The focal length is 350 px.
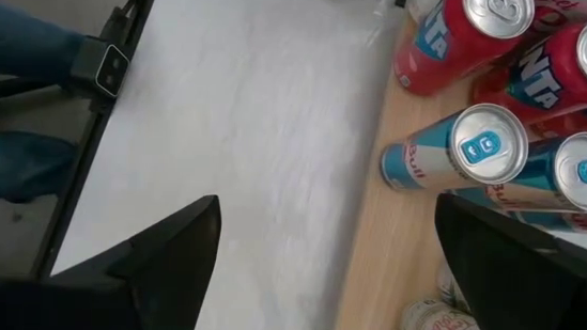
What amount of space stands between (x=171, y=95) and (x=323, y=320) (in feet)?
0.94

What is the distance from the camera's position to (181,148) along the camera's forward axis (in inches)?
14.36

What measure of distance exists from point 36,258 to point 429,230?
384 mm

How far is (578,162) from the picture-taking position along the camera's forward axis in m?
0.22

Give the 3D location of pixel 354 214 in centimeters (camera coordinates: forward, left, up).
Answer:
(37.6, -6.6, -5.3)

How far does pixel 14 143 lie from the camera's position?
0.64 meters

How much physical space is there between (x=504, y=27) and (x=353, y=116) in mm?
176

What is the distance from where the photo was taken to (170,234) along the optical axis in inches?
3.05

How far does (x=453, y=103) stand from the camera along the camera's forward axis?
0.36 metres

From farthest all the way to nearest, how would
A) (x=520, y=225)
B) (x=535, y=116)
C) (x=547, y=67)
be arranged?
(x=535, y=116), (x=547, y=67), (x=520, y=225)

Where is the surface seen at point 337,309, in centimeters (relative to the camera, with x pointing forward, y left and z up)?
(32.6, -4.1, -13.5)

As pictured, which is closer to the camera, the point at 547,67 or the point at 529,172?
the point at 529,172

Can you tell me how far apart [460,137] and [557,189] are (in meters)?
0.07

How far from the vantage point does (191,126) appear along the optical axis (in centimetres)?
36.9

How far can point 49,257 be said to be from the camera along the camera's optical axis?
33.8cm

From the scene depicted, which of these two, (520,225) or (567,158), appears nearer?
(520,225)

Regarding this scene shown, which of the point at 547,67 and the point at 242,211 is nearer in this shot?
the point at 547,67

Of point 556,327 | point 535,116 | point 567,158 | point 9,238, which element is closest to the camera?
point 556,327

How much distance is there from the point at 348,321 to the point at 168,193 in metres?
0.22

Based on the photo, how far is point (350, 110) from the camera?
0.39 metres

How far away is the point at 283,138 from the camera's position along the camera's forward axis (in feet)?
1.24

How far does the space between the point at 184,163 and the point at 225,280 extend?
0.417ft

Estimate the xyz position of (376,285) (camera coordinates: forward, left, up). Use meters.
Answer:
(0.326, -0.078, -0.113)
